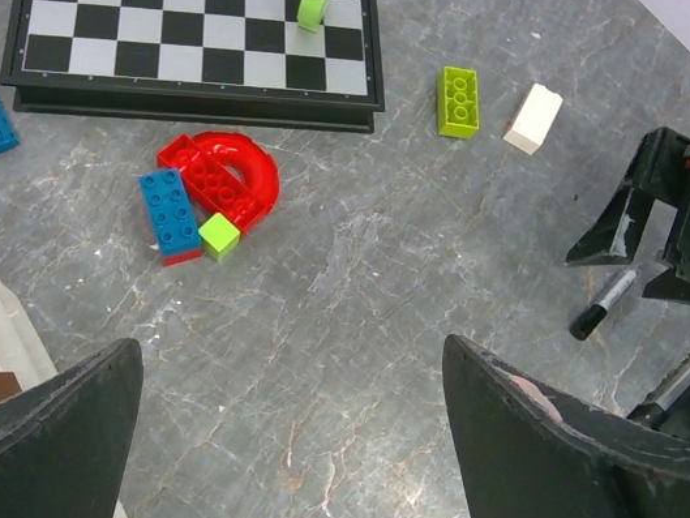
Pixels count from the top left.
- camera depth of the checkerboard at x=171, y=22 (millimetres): 481
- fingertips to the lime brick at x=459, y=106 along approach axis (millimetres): 374
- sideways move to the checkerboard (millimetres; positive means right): -103
